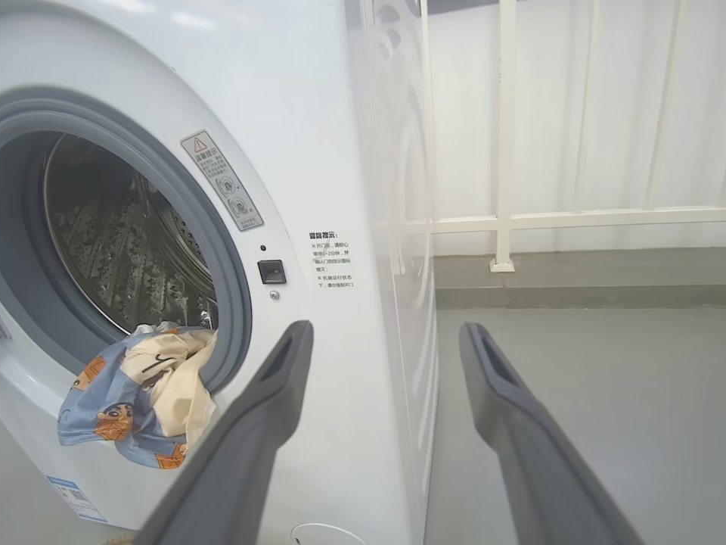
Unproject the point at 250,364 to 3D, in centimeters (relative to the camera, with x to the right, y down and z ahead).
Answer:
(-11.4, 9.4, 38.2)

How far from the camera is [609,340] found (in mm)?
876

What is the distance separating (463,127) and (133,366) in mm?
956

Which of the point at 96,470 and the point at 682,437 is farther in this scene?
the point at 682,437

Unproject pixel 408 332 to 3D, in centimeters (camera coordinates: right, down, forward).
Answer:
(5.0, 6.6, 40.6)

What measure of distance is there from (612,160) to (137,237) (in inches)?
45.01

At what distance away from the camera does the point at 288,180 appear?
0.875 ft

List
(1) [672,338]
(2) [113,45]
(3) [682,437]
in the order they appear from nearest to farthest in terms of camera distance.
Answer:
(2) [113,45] < (3) [682,437] < (1) [672,338]

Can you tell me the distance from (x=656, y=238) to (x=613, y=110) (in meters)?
0.42

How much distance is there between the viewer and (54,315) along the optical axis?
1.506 feet

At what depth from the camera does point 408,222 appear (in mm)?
413

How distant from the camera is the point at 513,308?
3.476 feet

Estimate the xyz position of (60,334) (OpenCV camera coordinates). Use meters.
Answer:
(-0.370, 0.075, 0.455)

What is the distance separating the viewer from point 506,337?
0.95 m

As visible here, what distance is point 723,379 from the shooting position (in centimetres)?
70.6

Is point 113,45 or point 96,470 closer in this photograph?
point 113,45

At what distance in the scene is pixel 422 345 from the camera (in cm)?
52.8

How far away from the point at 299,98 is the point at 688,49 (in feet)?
3.55

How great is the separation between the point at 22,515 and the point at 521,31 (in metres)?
1.47

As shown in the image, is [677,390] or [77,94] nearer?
[77,94]

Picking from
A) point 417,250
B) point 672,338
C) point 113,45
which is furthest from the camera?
point 672,338

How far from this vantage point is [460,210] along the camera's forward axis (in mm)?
1114

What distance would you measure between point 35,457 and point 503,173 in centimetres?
112.5
